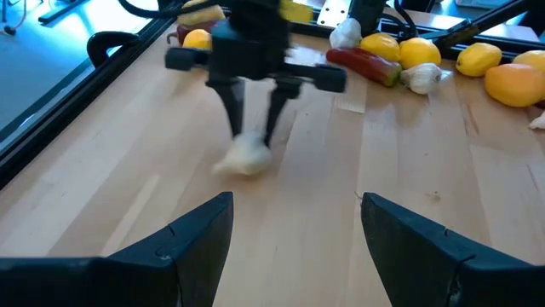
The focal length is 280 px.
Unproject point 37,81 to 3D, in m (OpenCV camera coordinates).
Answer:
(-1.532, -0.484, 1.762)

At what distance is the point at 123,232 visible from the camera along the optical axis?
0.915 feet

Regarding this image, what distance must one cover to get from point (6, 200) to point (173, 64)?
0.237 m

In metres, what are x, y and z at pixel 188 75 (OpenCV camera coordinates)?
(-0.137, -0.129, 0.437)

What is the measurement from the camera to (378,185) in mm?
322

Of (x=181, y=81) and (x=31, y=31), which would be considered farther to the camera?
(x=31, y=31)

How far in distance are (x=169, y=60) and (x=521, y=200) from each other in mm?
416

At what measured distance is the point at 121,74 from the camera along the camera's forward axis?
434 mm

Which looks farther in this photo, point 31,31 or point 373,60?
point 31,31

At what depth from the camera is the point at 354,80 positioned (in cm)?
44.3

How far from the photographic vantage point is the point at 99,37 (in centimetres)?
42.9

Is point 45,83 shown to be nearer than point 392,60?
No

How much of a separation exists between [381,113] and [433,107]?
87 millimetres

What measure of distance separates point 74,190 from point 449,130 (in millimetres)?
479

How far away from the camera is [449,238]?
0.218ft

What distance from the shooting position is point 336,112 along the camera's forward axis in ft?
1.297

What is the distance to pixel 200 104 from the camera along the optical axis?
39.8 centimetres

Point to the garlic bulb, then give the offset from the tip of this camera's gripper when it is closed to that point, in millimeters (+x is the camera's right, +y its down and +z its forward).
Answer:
[246,158], offset (-41, -17, 194)
